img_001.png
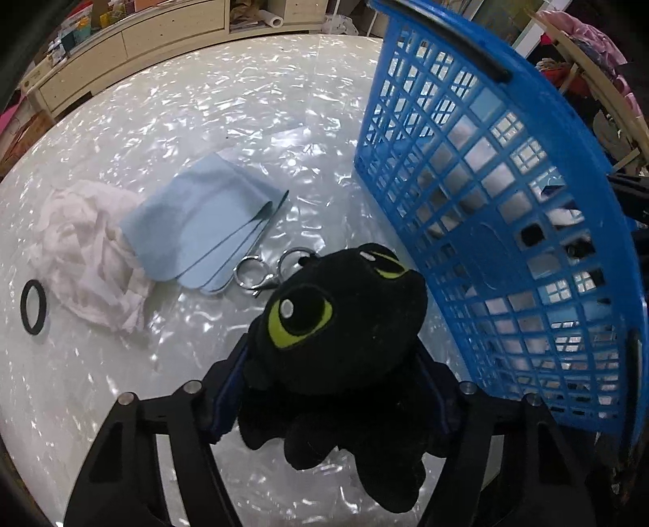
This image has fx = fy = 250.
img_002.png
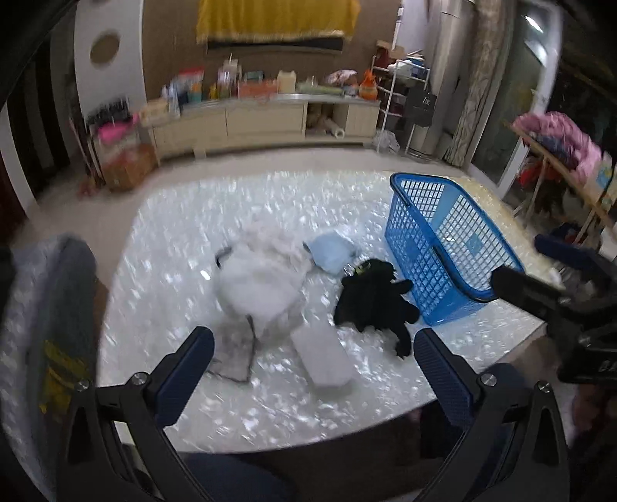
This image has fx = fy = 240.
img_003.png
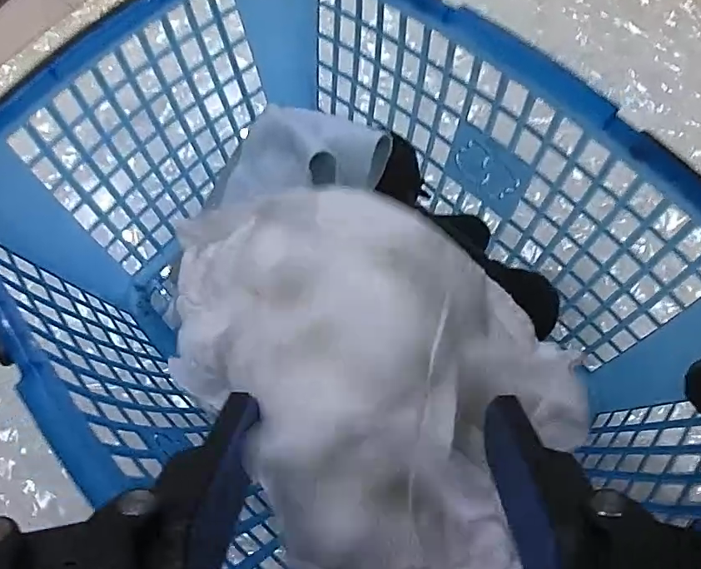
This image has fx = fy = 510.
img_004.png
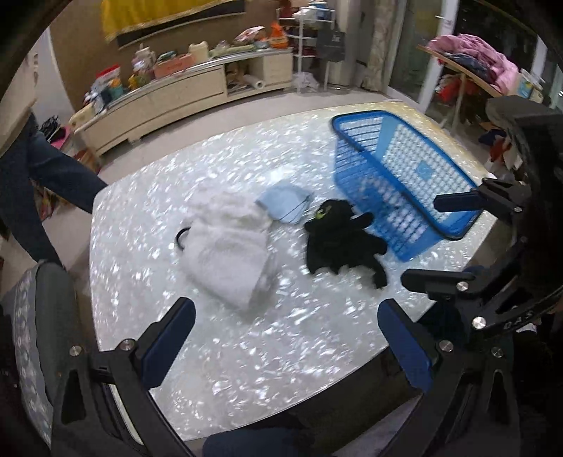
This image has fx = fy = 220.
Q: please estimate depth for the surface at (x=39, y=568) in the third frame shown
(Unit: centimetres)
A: Around 6.2cm.
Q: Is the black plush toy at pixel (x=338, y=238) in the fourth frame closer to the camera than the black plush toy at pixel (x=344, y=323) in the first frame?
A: No.
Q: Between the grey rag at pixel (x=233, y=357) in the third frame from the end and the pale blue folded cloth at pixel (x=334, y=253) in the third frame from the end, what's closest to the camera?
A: The grey rag.
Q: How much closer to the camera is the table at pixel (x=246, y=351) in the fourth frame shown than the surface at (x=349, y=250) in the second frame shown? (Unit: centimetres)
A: 17.0cm.
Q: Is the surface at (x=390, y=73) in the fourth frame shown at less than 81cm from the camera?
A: No.
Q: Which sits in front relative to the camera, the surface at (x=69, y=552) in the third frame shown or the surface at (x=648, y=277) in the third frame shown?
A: The surface at (x=69, y=552) in the third frame shown.
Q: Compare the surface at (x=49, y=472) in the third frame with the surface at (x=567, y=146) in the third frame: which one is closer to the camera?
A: The surface at (x=567, y=146) in the third frame.
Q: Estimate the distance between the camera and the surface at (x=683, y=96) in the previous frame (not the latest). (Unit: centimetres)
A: Around 30.9cm.
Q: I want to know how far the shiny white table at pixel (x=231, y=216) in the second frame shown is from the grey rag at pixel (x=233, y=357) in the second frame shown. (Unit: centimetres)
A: Around 29.7cm.
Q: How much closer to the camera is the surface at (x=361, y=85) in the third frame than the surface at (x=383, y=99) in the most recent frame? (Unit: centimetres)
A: 146.9cm.
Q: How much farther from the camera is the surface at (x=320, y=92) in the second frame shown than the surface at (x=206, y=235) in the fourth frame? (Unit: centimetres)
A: 108.6cm.
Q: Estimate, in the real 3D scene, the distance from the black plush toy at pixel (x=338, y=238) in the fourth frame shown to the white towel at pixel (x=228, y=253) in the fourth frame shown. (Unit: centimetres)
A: Around 15.9cm.
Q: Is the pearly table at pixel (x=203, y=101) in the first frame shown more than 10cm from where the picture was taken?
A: Yes.
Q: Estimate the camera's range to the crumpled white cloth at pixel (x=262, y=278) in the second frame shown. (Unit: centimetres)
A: Around 33.9cm.
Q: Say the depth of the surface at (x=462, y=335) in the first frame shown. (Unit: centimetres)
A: Around 13.8cm.
